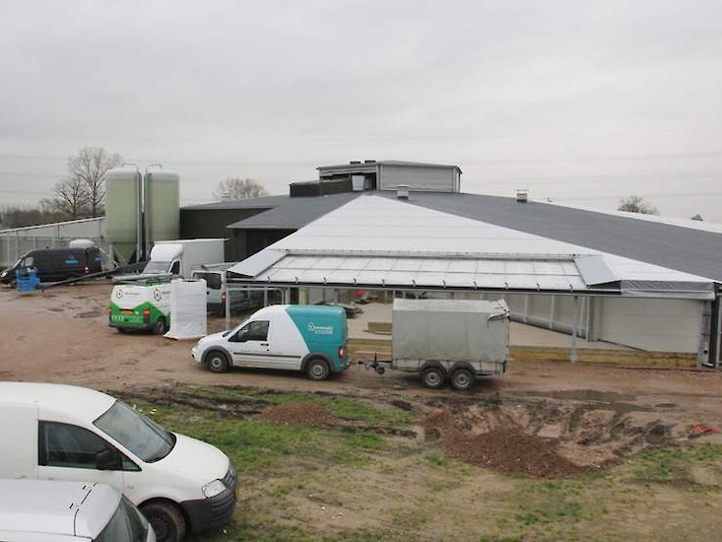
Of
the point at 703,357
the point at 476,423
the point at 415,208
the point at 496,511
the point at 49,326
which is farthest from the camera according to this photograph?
the point at 415,208

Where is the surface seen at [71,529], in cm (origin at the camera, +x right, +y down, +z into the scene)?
(-228, 203, 496)

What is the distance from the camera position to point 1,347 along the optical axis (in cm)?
2136

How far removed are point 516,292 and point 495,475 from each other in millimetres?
10850

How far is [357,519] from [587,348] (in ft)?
46.9

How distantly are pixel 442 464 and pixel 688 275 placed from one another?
13128 mm

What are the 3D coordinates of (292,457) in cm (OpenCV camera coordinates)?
(-118, 318, 1096)

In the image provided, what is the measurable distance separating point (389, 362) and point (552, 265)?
29.0 feet

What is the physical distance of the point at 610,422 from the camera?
14.2m

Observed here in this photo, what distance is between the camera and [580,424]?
14.0m

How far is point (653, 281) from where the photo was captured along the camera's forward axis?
20055mm

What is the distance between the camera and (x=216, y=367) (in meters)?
17.9

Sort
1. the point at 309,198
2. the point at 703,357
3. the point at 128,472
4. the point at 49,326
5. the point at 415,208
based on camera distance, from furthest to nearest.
the point at 309,198
the point at 415,208
the point at 49,326
the point at 703,357
the point at 128,472

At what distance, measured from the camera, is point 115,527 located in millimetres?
5395

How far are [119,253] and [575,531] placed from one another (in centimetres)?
4153

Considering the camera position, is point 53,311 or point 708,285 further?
point 53,311

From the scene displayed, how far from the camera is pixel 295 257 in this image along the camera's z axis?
25.9 metres

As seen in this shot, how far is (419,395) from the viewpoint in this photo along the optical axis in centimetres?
1604

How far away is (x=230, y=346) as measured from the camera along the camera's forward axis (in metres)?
17.8

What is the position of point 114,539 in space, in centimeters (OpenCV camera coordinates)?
(-205, 223, 527)

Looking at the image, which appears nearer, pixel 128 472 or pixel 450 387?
pixel 128 472

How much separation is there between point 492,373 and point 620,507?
719 cm

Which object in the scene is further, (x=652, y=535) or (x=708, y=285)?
(x=708, y=285)
